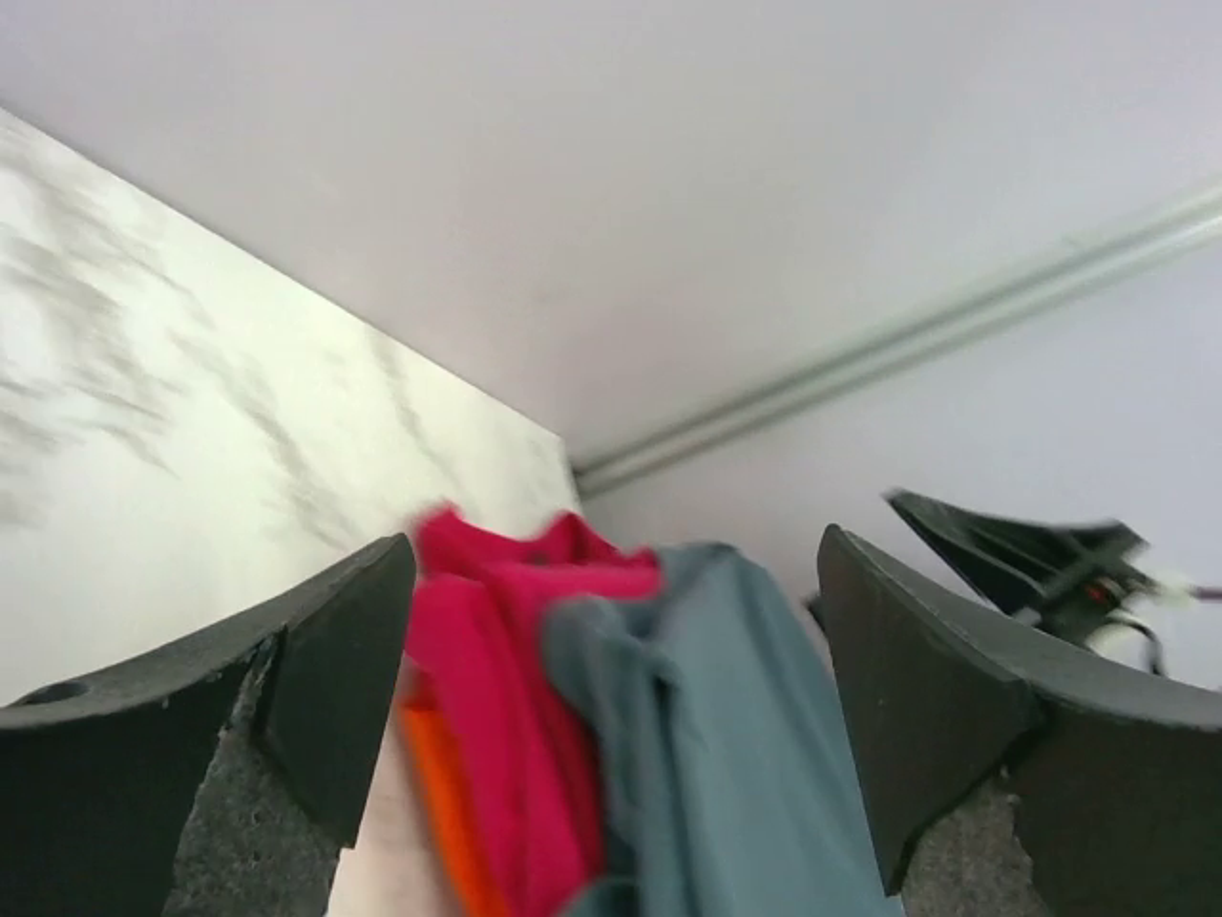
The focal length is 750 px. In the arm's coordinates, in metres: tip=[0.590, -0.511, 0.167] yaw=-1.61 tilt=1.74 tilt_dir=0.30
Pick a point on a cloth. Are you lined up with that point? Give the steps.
Cloth: pixel (676, 744)
Going straight down, the gripper lands at: (122, 766)
Offset right in the image ≈ 0.088 m
Offset up in the image ≈ 0.030 m
Image right, in the arm's axes = (cos(yaw), sin(yaw)) = (cos(-1.61), sin(-1.61)) = (-0.039, -0.999)
Image up, in the arm's axes = (-sin(yaw), cos(yaw)) = (0.999, -0.039)
Move = offset right × image right + offset up × image up = 0.088 × (-0.039, -0.999) + 0.030 × (0.999, -0.039) = (0.027, -0.089) m
New position = tip + move = (0.590, -0.511) + (0.027, -0.089) = (0.617, -0.600) m
Distance to move = √(0.027² + (-0.089)²) = 0.093 m
Lined up (within 0.02 m)? 0.093 ≥ 0.02, so no
